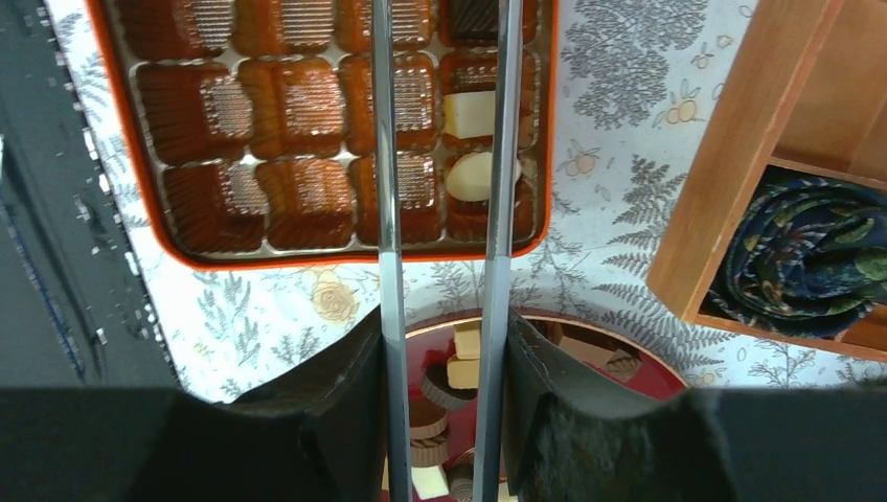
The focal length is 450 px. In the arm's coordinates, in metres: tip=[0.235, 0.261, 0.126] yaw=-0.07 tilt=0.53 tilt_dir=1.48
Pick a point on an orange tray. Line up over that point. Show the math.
Orange tray: at (239, 73)
Where the gripper would land: (445, 245)
Error right in the image ≈ -0.101 m
Error up in the image ≈ 0.077 m
Image right, in the arm's axes = (cos(yaw), sin(yaw)) = (cos(-0.07), sin(-0.07)) = (0.998, -0.070)
Image up, in the arm's axes = (-sin(yaw), cos(yaw)) = (0.070, 0.998)
Move = error right × image right + error up × image up = -0.101 × (0.998, -0.070) + 0.077 × (0.070, 0.998) = (-0.095, 0.084) m
New position = tip + move = (0.235, 0.261) + (-0.095, 0.084) = (0.140, 0.345) m
Distance to move = √((-0.095)² + 0.084²) = 0.127 m
Lined up before the move (within 0.02 m)? 0.127 ≥ 0.02, so no
